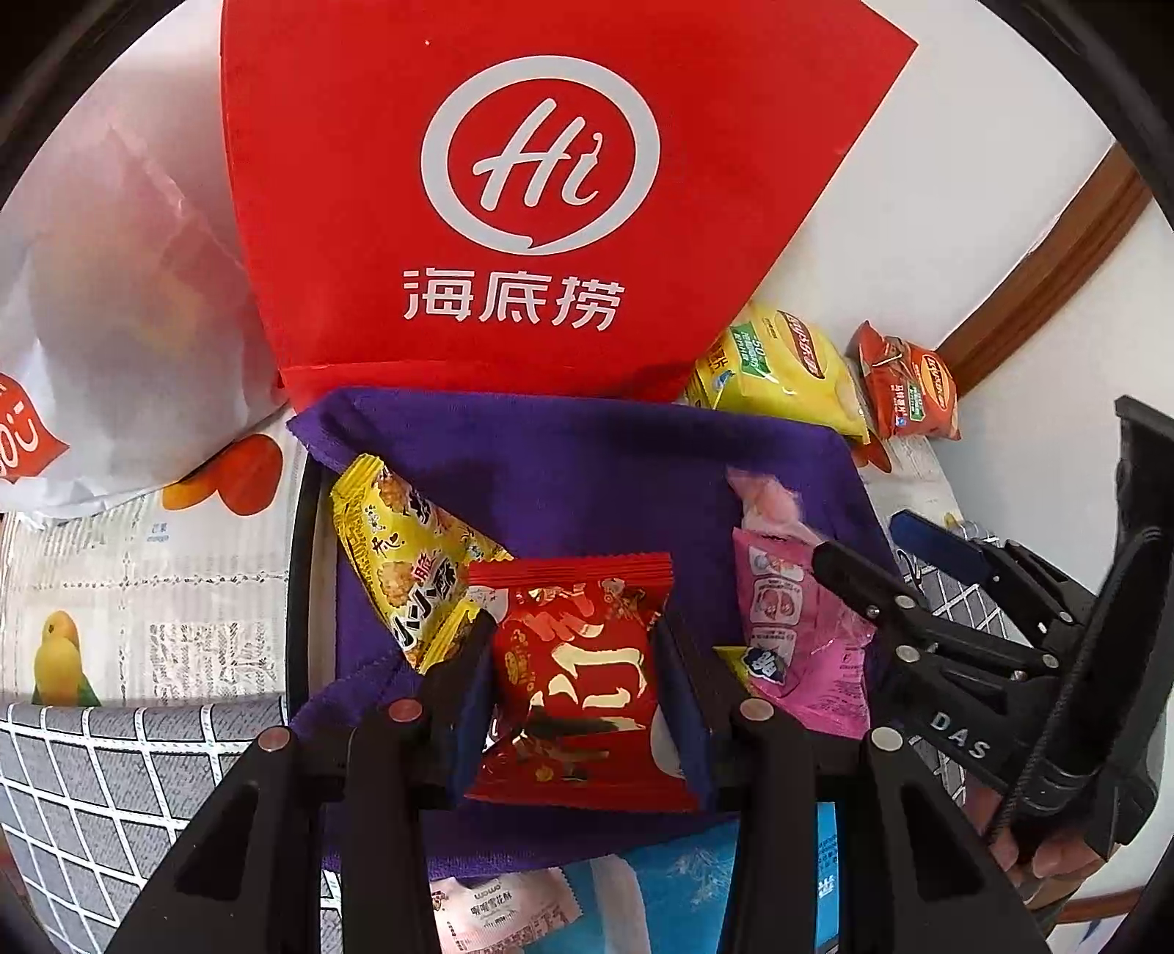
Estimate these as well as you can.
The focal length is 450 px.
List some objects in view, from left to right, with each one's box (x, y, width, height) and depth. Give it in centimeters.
1. purple cloth: [289, 388, 604, 490]; 23.6 cm
2. yellow snack bag: [331, 455, 180, 216]; 15.7 cm
3. small red snack package: [467, 553, 231, 259]; 8.8 cm
4. yellow plastic package: [686, 301, 182, 142]; 28.2 cm
5. pink snack bag: [730, 471, 145, 268]; 17.3 cm
6. small red snack package: [854, 322, 107, 118]; 36.1 cm

